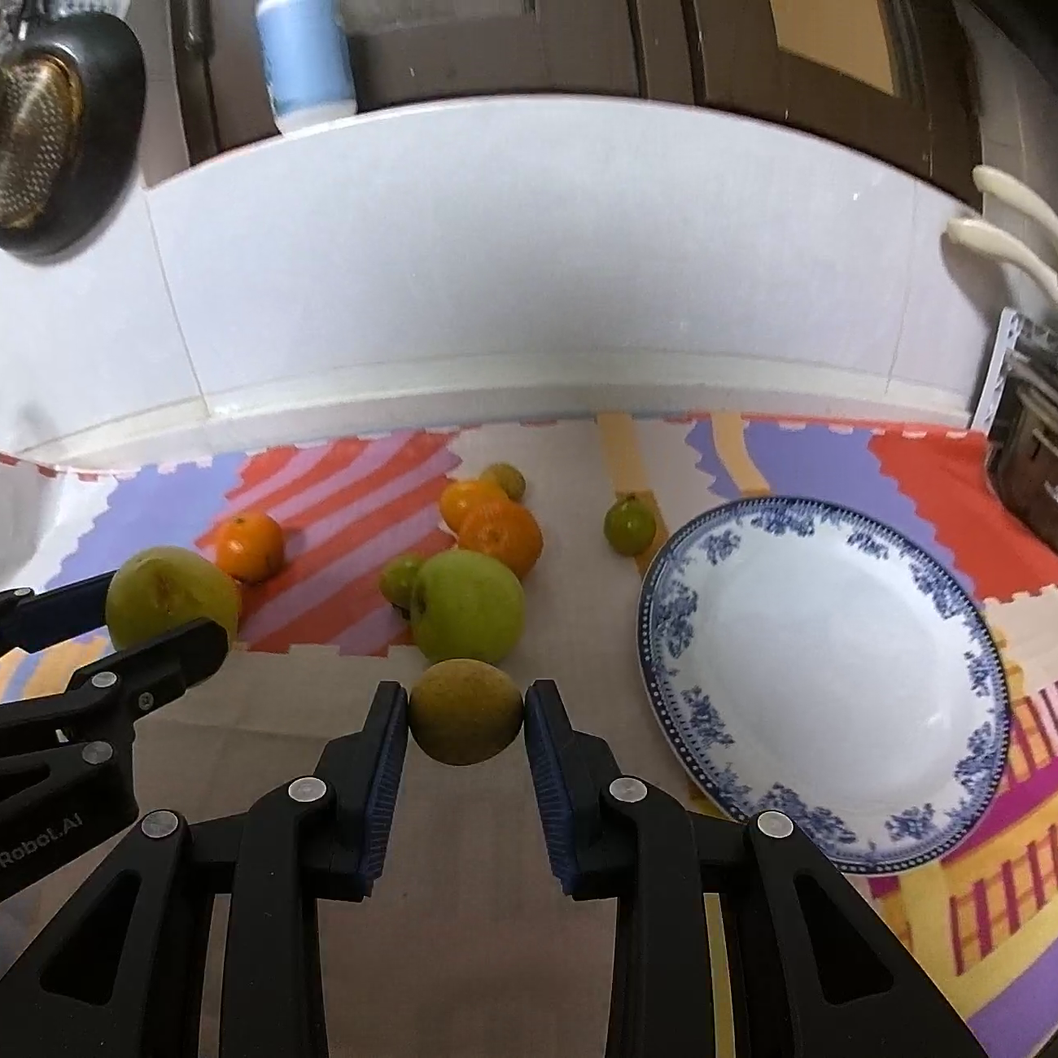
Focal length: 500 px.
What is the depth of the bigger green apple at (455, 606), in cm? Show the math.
Real size ≈ 4.5 cm
Edges: (410, 605), (523, 608)
Size in the image = √((523 − 410)² + (608 − 605)²) = 113 px
Depth = focal length × real size / size in the image = 500 × 4.5 / 113 = 19.9 cm
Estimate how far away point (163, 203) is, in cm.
24.4
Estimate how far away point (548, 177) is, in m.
0.243
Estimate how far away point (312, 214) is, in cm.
26.4
